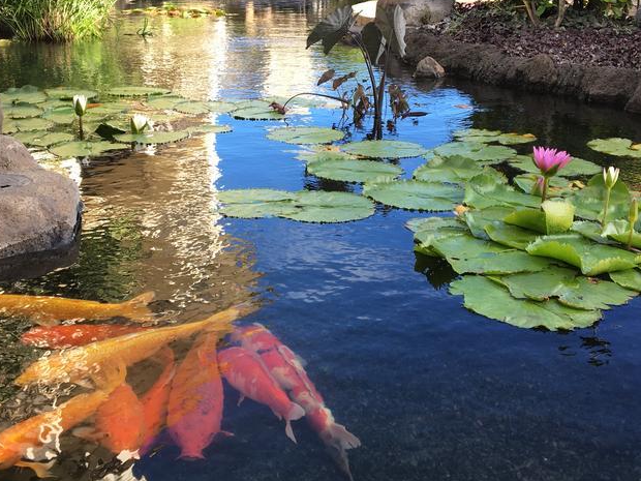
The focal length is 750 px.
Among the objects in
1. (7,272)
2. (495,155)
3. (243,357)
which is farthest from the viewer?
(495,155)

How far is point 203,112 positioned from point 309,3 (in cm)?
1045

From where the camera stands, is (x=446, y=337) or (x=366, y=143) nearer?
(x=446, y=337)

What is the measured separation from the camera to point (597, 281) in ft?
10.0

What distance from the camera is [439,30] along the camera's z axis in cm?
933

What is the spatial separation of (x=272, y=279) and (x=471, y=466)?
1276 mm

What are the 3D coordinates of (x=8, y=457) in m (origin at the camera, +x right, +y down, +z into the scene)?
(-0.86, 0.60, 2.06)

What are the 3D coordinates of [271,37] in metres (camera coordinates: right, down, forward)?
(-0.70, -2.87, 10.39)

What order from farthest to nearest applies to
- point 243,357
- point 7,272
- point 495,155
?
point 495,155, point 7,272, point 243,357

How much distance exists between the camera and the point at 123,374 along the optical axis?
7.92 ft

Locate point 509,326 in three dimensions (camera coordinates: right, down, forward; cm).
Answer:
(71, 32, 287)

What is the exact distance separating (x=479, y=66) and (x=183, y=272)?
555 centimetres

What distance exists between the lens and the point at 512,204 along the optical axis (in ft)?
12.3

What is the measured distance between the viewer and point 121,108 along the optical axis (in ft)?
19.4

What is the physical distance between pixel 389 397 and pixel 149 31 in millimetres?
9332

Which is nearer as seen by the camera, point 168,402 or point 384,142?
point 168,402

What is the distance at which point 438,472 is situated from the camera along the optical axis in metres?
2.09

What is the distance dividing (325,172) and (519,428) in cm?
239

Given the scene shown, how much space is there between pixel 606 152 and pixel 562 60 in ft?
8.06

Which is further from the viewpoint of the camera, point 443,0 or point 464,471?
point 443,0

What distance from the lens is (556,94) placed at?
711 cm

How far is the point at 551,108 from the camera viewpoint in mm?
6617

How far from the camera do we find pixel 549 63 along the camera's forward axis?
7176mm
